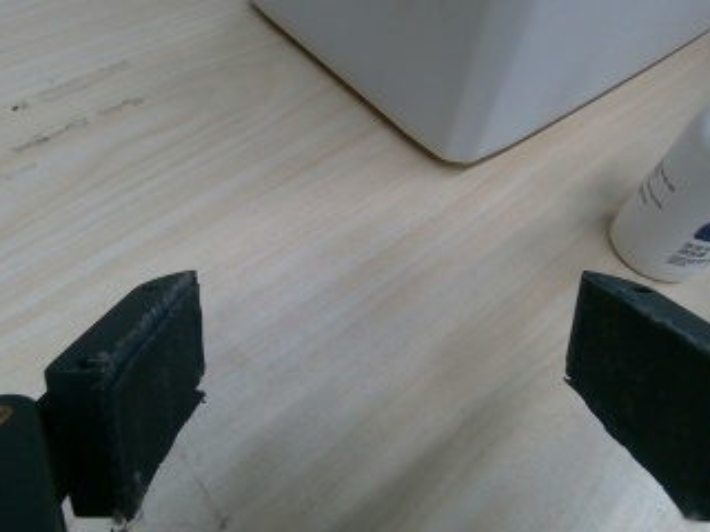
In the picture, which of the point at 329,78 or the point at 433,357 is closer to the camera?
the point at 433,357

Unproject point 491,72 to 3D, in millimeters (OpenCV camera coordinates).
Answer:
(41, -58, 144)

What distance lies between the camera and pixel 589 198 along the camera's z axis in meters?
0.180

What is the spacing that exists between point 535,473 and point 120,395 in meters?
0.106

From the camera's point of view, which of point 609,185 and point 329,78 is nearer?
point 609,185

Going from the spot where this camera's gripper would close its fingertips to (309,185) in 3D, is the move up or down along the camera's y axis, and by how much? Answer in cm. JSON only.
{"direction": "up", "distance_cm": 3.7}

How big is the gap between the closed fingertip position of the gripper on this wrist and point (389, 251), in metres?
0.048

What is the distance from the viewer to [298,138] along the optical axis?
0.187 metres

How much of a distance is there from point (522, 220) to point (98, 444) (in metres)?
0.149

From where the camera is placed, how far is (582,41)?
0.514 feet

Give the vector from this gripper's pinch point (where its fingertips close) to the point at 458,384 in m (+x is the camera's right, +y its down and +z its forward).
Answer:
(0.022, 0.026, 0.023)

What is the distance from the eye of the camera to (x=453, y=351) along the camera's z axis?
0.467 ft

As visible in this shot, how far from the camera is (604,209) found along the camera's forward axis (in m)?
0.177

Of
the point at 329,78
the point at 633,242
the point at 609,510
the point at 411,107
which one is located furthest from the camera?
the point at 329,78

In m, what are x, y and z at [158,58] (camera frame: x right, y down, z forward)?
(-0.087, -0.092, 0.210)

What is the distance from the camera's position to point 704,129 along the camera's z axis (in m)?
0.126

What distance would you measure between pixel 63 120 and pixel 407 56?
135mm

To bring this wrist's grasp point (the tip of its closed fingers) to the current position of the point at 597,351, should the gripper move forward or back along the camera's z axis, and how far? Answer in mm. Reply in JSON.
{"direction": "back", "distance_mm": 25}

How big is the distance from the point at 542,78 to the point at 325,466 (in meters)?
0.137

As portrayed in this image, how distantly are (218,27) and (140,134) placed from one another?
0.255 ft

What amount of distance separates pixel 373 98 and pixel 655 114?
125 mm

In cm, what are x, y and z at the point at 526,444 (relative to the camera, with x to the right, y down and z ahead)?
(4.6, 4.8, 12.9)

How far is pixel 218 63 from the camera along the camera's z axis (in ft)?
0.692

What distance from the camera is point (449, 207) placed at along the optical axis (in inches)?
6.81

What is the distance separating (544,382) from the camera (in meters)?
0.139

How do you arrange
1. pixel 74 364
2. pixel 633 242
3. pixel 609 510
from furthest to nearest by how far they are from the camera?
pixel 633 242
pixel 609 510
pixel 74 364

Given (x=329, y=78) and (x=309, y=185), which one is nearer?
(x=309, y=185)
